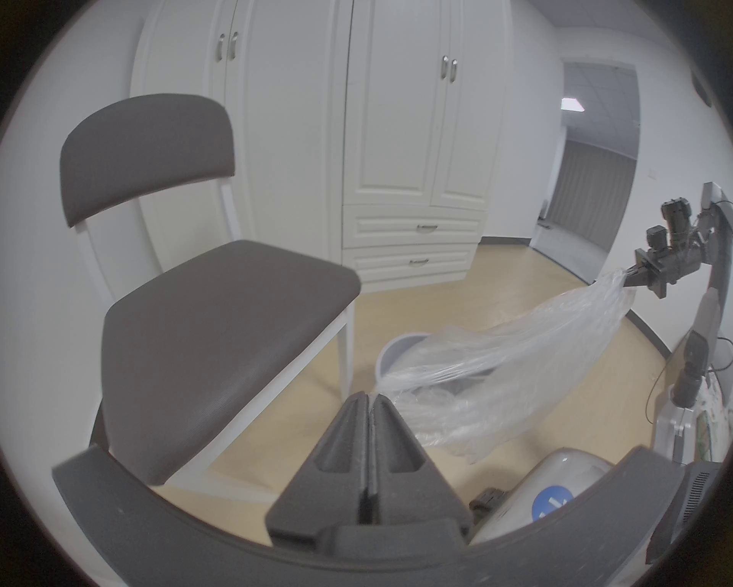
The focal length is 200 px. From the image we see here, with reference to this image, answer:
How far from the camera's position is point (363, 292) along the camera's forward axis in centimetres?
101.8

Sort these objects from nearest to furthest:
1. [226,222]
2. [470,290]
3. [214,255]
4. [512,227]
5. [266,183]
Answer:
[214,255]
[226,222]
[266,183]
[470,290]
[512,227]

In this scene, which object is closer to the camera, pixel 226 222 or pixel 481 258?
pixel 226 222

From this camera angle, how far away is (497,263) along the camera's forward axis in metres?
1.47

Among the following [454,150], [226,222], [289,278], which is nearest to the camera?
[289,278]

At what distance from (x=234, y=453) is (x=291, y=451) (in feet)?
0.55

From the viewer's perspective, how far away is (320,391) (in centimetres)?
57.8

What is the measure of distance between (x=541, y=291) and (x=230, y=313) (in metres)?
1.74

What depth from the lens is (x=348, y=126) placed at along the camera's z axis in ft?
1.81

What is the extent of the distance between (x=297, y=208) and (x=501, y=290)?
1246 mm

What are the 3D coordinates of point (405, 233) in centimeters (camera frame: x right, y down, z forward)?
(17.9, -27.7, 87.2)

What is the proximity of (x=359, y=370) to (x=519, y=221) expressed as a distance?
7.661ft

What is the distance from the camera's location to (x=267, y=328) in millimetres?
205

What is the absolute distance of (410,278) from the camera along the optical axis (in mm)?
1052

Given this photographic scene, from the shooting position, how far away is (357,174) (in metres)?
0.67

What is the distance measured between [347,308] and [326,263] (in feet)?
0.28

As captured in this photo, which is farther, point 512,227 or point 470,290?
point 512,227

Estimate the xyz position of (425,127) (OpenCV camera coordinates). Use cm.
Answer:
(23.2, -65.1, 60.9)

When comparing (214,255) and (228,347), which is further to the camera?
(214,255)

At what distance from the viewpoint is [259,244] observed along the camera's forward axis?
1.341ft

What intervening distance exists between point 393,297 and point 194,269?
84.8 cm

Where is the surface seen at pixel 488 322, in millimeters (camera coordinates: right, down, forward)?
(603, 139, 876)

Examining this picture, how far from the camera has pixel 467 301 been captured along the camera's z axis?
1014 millimetres
